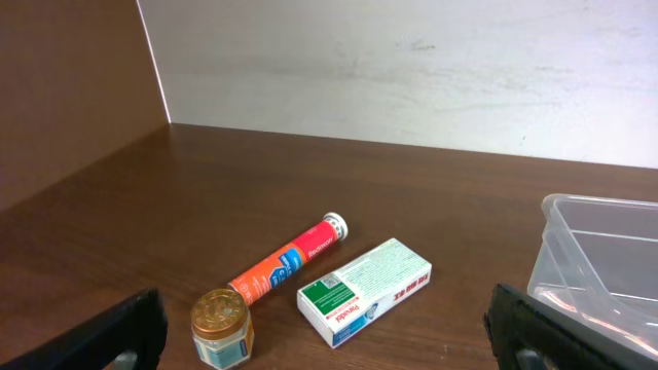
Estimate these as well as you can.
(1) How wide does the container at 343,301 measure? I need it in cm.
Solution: ~5.1 centimeters.
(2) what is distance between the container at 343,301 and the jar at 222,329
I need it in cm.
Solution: ~9.7 centimeters.
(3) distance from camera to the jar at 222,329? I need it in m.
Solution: ~0.229 meters.
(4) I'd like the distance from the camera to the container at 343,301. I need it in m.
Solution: ~0.275 meters.
